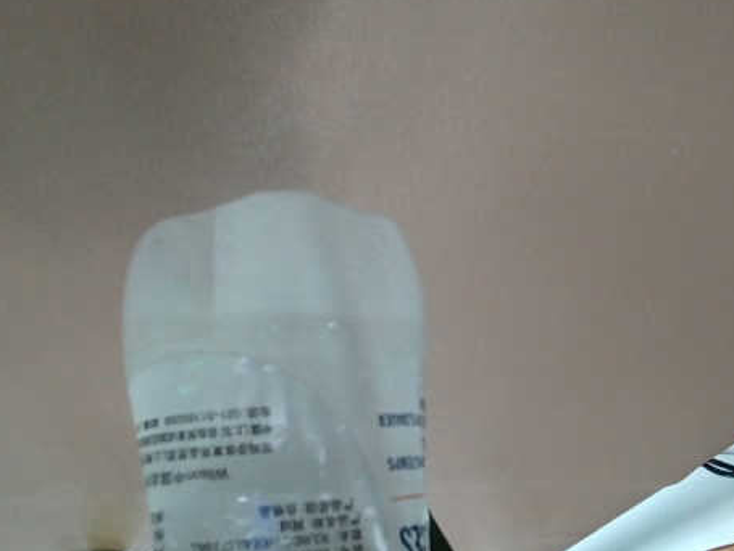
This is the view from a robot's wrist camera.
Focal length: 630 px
[request] the can at (278, 524) further than 62 mm from cam
Answer yes or no.
[reply] yes
[request] Estimate depth: the spot at (357, 456). Tell me briefly.
[reply] Roughly 103 mm from the viewpoint.
[request] The spot at (110, 202) or the spot at (636, 427), which one's closer? Tell me briefly.
[reply] The spot at (110, 202) is the nearer one.
[request] In terms of depth, which comes first from the camera: the spot at (20, 55) or the spot at (29, 200)? Tell me briefly.
[reply] Going with the spot at (20, 55).
[request] what depth is the spot at (444, 23) at
Tell me briefly.
[reply] It's about 224 mm away.
[request] What's the distance from my viewpoint to the spot at (176, 149)? Tell me briefly.
[reply] The camera is 253 mm from the spot at (176, 149).
